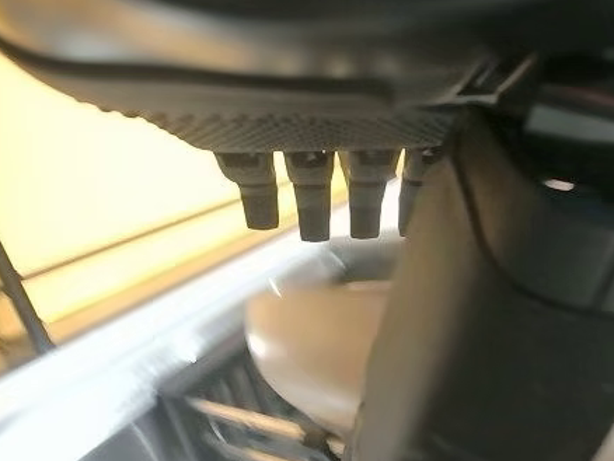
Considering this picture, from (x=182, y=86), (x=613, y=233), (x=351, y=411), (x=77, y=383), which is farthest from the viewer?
(x=77, y=383)

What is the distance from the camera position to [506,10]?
45mm

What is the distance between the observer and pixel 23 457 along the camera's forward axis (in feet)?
0.89

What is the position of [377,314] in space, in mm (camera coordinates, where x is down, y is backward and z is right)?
(29, -142, 24)

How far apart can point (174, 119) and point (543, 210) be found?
0.06m

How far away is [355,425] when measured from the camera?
0.289 feet

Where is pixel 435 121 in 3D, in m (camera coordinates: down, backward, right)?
(-0.017, -0.066, 0.020)

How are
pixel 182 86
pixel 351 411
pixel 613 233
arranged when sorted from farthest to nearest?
1. pixel 351 411
2. pixel 182 86
3. pixel 613 233

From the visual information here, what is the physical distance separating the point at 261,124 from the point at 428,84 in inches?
1.14

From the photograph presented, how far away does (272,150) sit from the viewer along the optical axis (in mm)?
86

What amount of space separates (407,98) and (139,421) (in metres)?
0.33

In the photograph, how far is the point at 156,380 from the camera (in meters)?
0.33

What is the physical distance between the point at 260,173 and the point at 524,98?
86 mm

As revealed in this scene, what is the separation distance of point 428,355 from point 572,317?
21mm

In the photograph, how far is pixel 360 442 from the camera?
83mm

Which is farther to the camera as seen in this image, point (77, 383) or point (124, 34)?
point (77, 383)

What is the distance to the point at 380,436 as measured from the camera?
75 millimetres

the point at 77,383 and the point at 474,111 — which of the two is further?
the point at 77,383

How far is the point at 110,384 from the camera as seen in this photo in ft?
1.03

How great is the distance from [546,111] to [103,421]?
0.34 meters

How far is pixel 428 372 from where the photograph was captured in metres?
0.06

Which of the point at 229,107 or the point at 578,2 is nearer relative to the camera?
the point at 578,2

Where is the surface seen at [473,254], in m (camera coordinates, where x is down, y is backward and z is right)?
(0.003, -0.051, 0.020)
